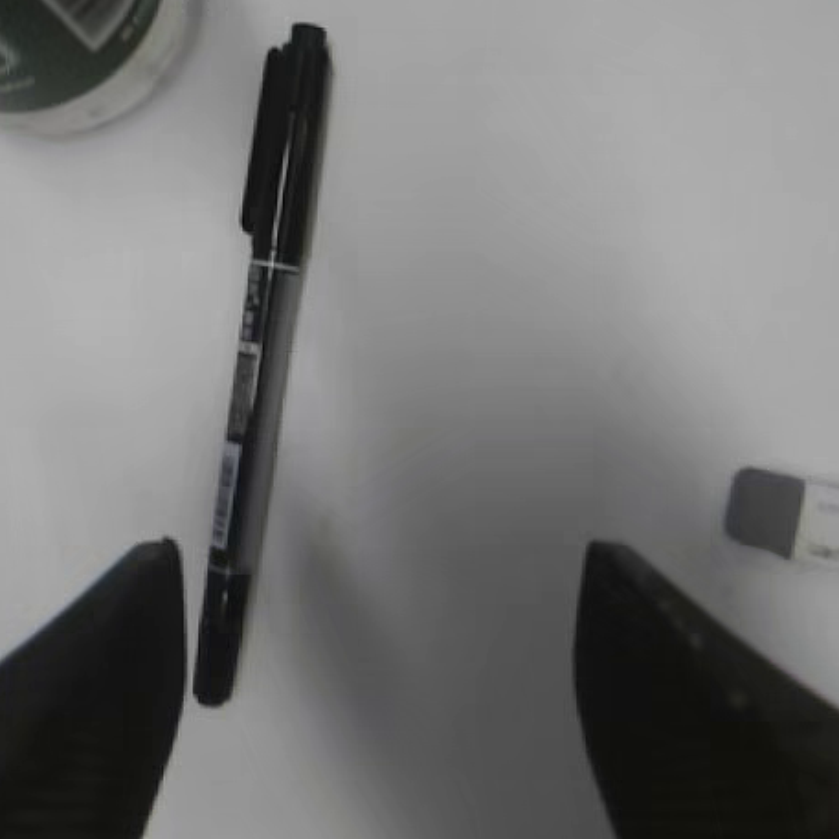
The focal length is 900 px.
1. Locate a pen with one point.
(x=257, y=353)
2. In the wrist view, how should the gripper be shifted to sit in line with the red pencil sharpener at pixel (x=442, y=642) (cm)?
I can't spot any red pencil sharpener.
